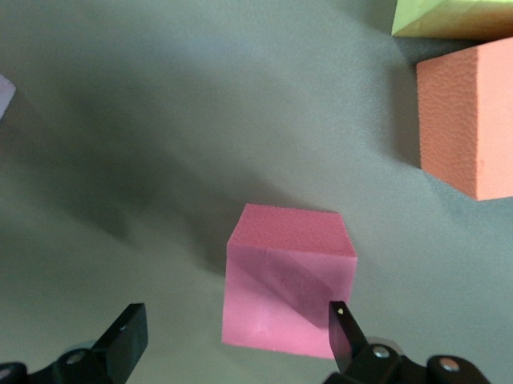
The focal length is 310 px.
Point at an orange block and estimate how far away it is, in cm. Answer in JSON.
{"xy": [466, 86], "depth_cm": 11.9}
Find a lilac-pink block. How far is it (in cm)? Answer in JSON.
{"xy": [291, 263], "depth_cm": 14.0}
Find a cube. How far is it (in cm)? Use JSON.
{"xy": [447, 19], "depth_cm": 12.6}
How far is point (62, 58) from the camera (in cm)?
18.4
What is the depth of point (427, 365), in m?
0.097
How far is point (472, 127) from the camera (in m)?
0.119
